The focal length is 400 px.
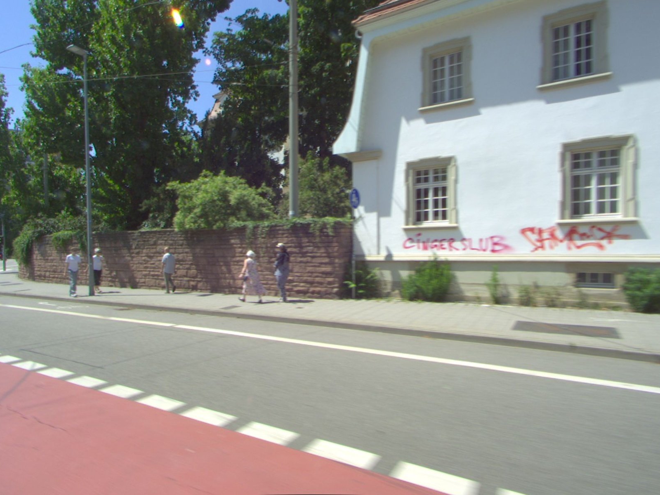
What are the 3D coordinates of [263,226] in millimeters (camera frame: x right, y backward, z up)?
(-2226, -13427, 683)

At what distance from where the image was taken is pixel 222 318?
33.0ft

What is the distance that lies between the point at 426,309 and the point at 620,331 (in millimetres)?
3901

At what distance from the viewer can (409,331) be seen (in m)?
8.05

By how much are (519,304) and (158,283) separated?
13018 millimetres

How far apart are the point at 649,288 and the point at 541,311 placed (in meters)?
2.14

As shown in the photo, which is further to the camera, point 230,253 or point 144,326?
point 230,253

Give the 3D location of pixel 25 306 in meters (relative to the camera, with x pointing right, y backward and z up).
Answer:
(-9.56, -12.22, -1.77)

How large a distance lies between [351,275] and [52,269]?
55.4 feet

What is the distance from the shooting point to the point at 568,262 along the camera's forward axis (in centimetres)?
1001

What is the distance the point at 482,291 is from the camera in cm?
1098

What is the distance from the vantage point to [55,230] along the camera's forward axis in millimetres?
21239

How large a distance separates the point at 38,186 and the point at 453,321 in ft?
112

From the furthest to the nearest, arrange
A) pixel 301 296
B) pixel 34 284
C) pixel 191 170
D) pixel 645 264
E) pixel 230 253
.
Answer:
pixel 34 284
pixel 191 170
pixel 230 253
pixel 301 296
pixel 645 264

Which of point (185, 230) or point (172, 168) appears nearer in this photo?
point (185, 230)

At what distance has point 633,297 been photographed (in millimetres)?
9266

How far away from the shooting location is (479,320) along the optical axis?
888cm

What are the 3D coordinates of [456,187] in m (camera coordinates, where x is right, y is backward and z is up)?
(3.47, -11.37, 1.60)

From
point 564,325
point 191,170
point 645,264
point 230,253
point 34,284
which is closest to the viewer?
point 564,325

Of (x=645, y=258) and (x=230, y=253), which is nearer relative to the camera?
(x=645, y=258)

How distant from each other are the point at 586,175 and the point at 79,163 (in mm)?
21085

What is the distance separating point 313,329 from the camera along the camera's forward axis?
28.4 feet

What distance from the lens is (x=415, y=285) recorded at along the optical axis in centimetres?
1158
